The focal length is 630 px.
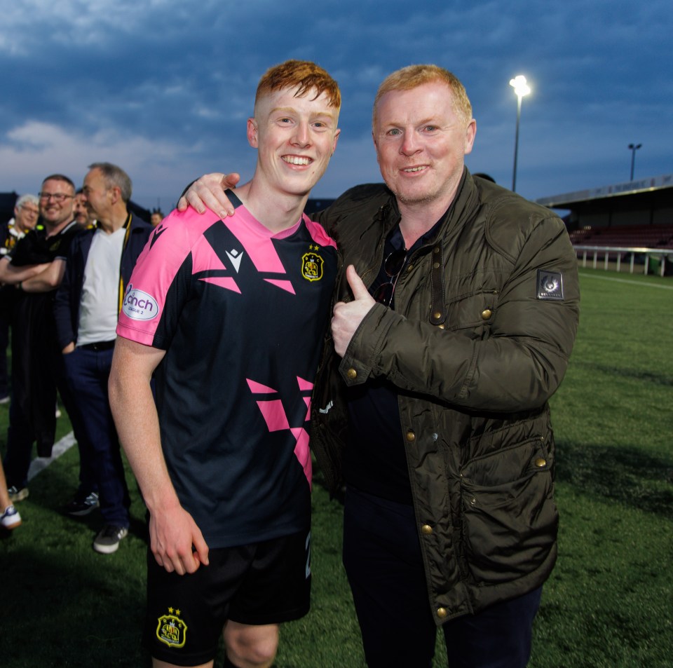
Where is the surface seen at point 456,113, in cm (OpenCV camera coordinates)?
(39, -71, 201)

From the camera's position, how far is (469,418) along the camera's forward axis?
190 centimetres

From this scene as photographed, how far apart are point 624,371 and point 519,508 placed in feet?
27.7

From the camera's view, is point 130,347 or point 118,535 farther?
point 118,535

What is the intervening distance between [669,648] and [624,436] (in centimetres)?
363

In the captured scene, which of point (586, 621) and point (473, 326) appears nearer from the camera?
point (473, 326)

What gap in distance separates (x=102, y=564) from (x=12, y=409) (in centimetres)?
145

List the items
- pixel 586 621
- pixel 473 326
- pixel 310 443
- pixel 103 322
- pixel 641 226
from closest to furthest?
pixel 473 326 → pixel 310 443 → pixel 586 621 → pixel 103 322 → pixel 641 226

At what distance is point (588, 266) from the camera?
123 ft

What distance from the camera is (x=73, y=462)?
18.0 ft

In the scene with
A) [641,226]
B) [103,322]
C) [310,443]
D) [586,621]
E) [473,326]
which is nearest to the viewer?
[473,326]

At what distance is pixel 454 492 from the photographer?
189 centimetres

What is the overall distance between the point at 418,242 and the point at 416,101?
443mm

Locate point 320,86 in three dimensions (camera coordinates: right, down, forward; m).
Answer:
(-0.05, -0.80, 2.02)

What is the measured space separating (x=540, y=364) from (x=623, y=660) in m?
2.11

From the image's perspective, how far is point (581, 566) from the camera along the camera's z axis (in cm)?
388

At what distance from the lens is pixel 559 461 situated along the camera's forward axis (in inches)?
220

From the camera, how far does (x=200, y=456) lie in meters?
1.97

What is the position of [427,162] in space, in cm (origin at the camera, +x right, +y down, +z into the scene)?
(29, -54, 198)

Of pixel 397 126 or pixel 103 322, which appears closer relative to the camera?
pixel 397 126

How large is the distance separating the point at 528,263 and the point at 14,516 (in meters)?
3.46

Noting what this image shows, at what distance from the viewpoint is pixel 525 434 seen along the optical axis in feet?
6.29

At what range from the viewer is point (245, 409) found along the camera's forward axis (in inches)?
78.1
